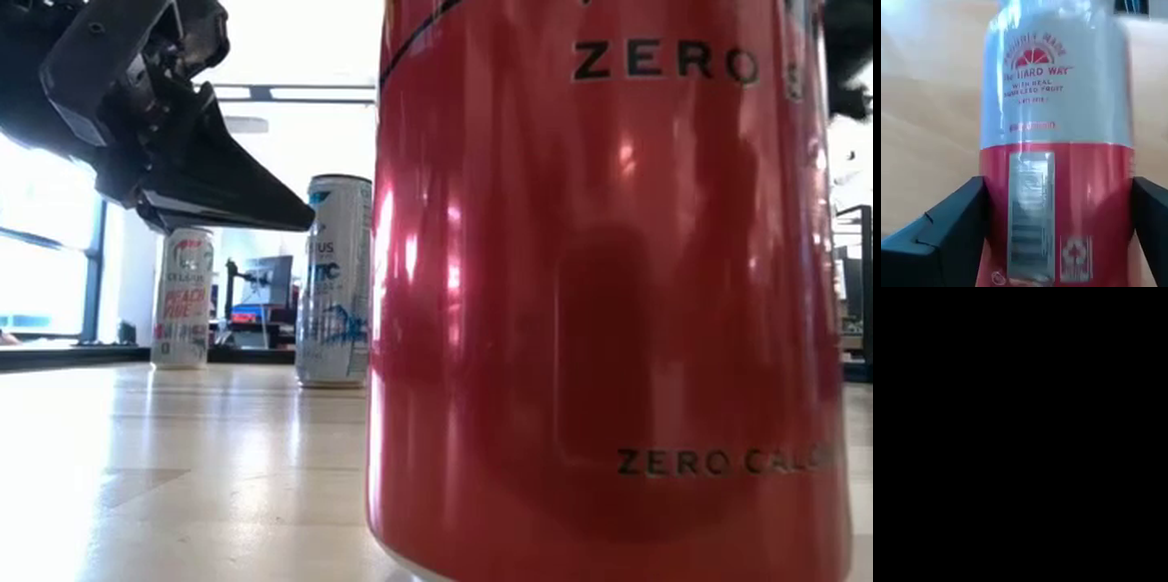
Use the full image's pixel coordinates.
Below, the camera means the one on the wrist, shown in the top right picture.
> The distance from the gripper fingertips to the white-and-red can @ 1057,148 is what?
30 millimetres.
